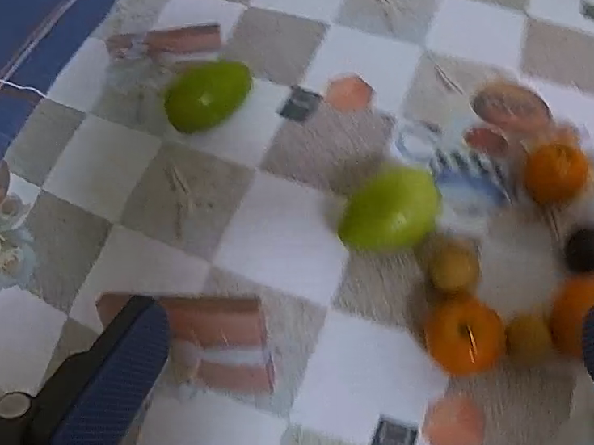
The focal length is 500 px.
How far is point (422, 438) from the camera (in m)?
0.207
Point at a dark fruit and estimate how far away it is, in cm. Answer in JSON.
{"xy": [588, 250], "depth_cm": 23.9}
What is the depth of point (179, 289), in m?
0.242
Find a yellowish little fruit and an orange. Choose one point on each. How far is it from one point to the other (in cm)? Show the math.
Yellowish little fruit: at (453, 265), depth: about 23.5 cm
Orange: at (584, 291), depth: about 21.7 cm
Difference in the image plane: about 6.4 cm
Depth difference = 23.5 - 21.7 = 1.8 cm
Total distance = sqrt(difference in the image plane^2 + depth difference^2) = sqrt(6.4^2 + 1.8^2) = 6.6 cm
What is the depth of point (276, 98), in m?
0.311
